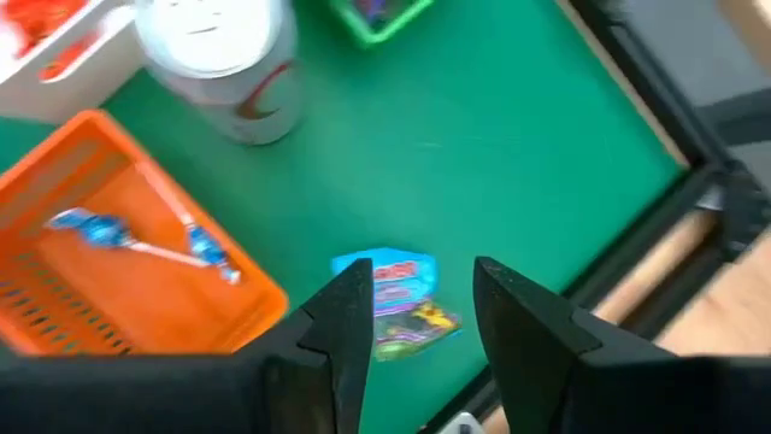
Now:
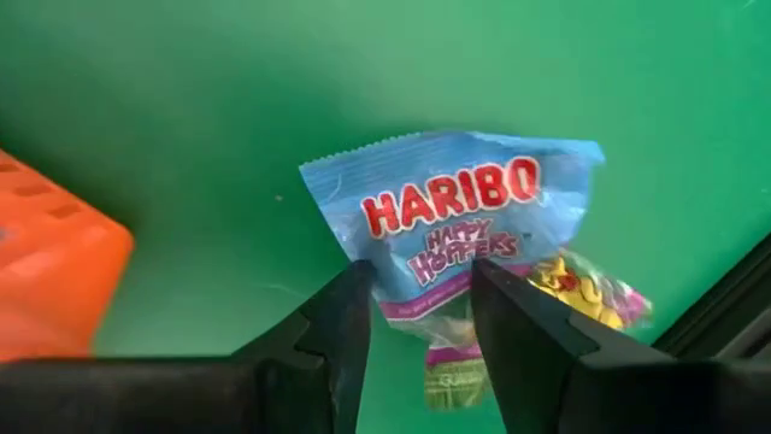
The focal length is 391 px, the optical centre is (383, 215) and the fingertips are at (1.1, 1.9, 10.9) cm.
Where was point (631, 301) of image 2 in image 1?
[456, 320]
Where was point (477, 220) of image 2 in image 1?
[396, 283]
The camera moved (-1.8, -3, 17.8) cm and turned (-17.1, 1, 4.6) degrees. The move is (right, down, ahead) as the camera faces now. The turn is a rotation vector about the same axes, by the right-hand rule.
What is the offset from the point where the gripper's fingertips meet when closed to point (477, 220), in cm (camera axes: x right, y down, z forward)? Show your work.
In image 1: (396, 283)
Lens distortion: small
Corrected for the turn = (396, 283) rotated by (17.1, -1, -4.6) degrees = (390, 165)
Disparity in x = 390 - 477 = -87 px
Pixels from centre = 390 - 383 = 7 px
Depth = (focal length * move right - pixels from centre * move ahead) / disparity = (391 * (-1.8) - 7 * 17.8) / (-87) = (-703.8 - 124.6) / (-87) = -828.4 / (-87) = 9.5 cm
Right of the camera = (x - centre x) * depth / focal length = (477 - 383) * 9.5 / 391 = 2.3 cm
Down from the camera = (y - centre y) * depth / focal length = (220 - 215) * 9.5 / 391 = 0.1 cm
From the fingertips = (right, down, depth) - fingertips = (2.3, 0.1, 9.5) - (1.1, 1.9, 10.9) = (1.2, -1.8, -1.4) cm
Is that point where the fingertips would close? no
